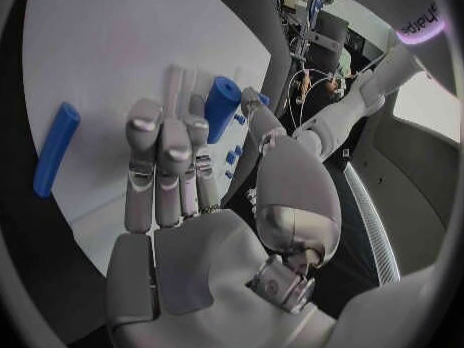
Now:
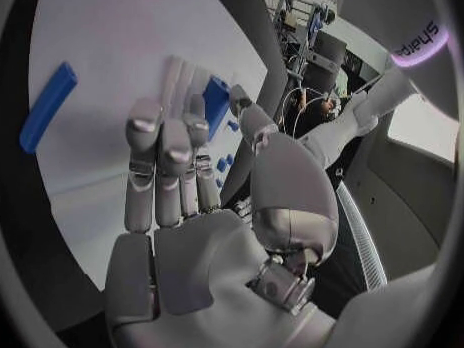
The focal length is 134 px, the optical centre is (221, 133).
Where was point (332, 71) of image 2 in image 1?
[335, 51]
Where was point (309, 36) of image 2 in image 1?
[310, 17]
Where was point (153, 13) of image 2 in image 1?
[151, 16]
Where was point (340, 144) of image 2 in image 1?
[348, 124]
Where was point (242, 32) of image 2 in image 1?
[244, 22]
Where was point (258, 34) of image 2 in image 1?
[260, 22]
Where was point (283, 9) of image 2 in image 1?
out of view
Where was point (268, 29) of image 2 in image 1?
[270, 15]
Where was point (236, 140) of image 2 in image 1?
[243, 132]
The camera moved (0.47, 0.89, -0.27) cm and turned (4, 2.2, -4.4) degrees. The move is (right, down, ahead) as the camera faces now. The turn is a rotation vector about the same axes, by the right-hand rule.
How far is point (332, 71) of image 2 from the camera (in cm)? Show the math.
Same point in image 1: (335, 51)
Lens distortion: too large to triangulate
Estimated depth: about 88.9 cm
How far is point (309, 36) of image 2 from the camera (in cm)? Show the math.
Same point in image 1: (310, 17)
Lens distortion: too large to triangulate
Estimated depth: about 97.4 cm
